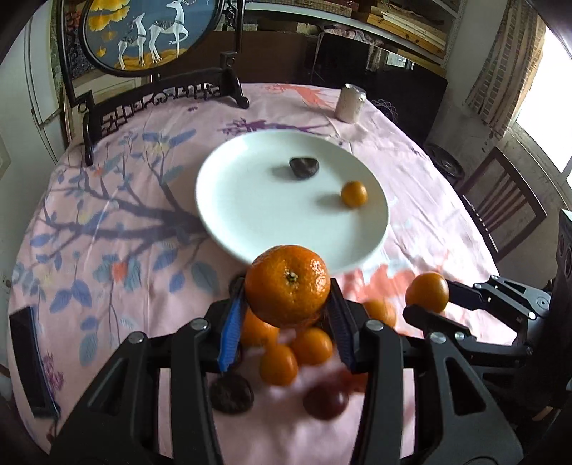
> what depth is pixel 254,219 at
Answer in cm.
Roughly 26.5 centimetres
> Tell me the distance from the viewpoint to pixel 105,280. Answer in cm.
Roughly 18.8 centimetres
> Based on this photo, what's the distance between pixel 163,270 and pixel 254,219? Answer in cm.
Roughly 12.4 centimetres
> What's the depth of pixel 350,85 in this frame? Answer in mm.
Roughly 437 millimetres
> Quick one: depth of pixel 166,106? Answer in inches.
Roughly 16.8 inches
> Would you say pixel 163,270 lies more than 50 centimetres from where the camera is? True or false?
False
